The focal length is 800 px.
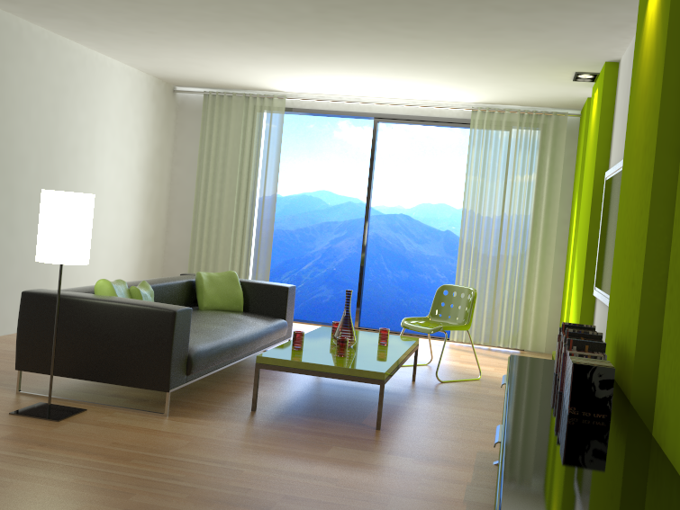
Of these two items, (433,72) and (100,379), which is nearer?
(100,379)

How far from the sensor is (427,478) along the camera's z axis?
3944 mm

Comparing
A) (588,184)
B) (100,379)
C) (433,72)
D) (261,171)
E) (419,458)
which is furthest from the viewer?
(261,171)

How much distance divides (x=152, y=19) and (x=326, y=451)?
368 centimetres

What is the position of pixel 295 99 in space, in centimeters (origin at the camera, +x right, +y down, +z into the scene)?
(-50, -178, 909)

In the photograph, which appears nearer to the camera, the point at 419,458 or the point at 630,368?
the point at 630,368

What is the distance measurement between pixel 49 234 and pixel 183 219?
524cm

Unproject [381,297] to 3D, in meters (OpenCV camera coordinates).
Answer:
(0.79, 0.81, 15.29)

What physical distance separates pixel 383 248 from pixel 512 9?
10.4m

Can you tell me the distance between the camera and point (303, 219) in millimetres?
15218

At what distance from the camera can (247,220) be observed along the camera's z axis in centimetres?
923

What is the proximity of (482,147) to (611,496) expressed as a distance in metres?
6.87

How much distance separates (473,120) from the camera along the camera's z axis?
8695mm

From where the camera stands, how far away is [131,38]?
689 cm

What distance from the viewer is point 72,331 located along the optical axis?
474 cm

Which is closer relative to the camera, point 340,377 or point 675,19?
point 675,19

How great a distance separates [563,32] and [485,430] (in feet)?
8.86

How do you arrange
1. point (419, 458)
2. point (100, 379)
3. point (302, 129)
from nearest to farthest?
point (419, 458) < point (100, 379) < point (302, 129)

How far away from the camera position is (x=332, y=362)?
16.2ft

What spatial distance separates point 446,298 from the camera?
7.03 meters

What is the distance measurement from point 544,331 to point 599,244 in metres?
2.74

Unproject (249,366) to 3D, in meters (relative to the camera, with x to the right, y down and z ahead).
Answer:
(-0.72, 0.89, 6.39)

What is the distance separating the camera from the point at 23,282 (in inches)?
273
